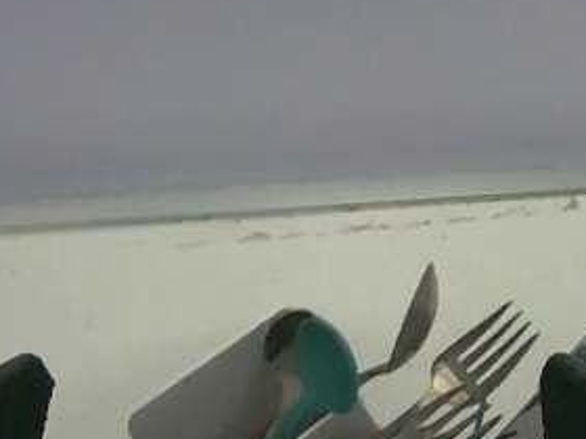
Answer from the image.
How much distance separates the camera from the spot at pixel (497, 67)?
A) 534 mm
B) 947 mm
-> A)
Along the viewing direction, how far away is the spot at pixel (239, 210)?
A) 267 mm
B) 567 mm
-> B)
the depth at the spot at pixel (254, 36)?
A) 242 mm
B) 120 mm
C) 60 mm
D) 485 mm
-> D)
